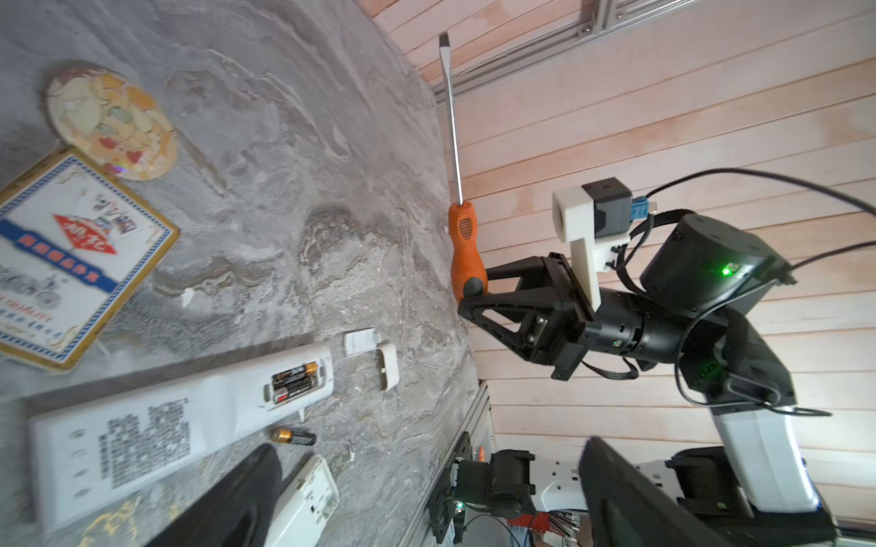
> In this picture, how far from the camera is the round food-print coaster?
0.181 m
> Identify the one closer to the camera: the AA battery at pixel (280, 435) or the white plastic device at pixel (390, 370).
the AA battery
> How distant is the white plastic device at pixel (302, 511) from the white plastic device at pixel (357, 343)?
0.156 m
